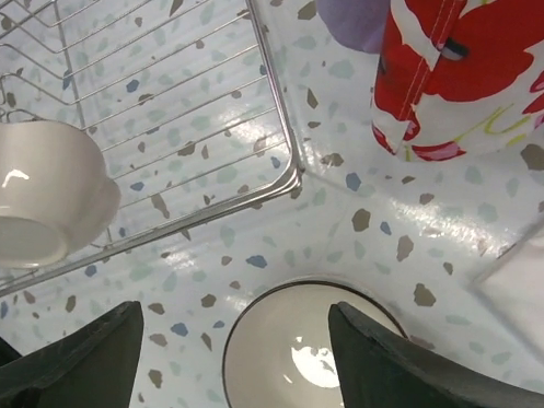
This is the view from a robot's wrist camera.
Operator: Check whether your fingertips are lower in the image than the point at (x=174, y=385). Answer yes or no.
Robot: no
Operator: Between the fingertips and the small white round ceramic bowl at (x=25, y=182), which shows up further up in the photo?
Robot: the small white round ceramic bowl at (x=25, y=182)
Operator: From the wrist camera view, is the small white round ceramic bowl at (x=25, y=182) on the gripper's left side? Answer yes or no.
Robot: yes
